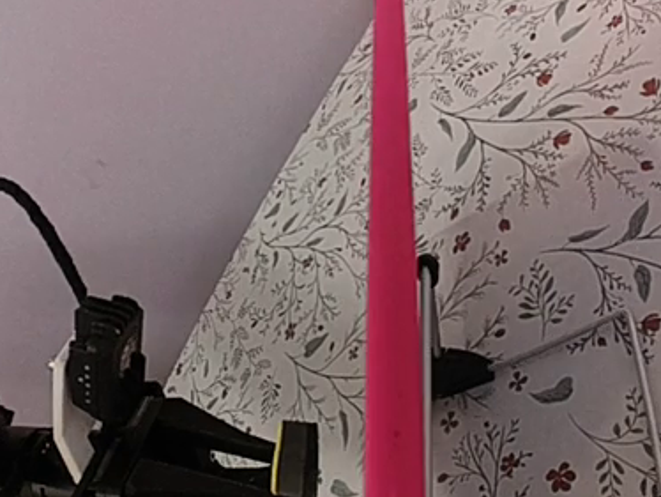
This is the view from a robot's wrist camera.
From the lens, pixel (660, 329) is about 27.5 cm away.
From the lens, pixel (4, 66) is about 64.9 cm away.
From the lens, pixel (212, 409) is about 62.6 cm away.
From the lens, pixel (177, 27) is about 73.6 cm away.
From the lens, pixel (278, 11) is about 79.2 cm away.
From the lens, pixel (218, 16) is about 75.7 cm away.
